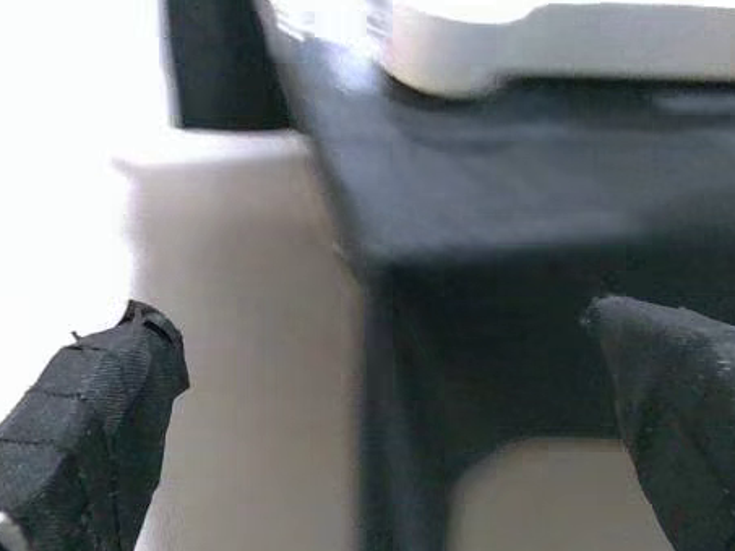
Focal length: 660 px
Between point (343, 138) and point (330, 33), the one lying at greater depth is point (330, 33).
The distance between the camera and point (703, 135) comes out to 28.0 cm.
The distance from the camera to point (434, 55) is 26.3 cm.
Point (648, 39) sits 27.3 cm from the camera.
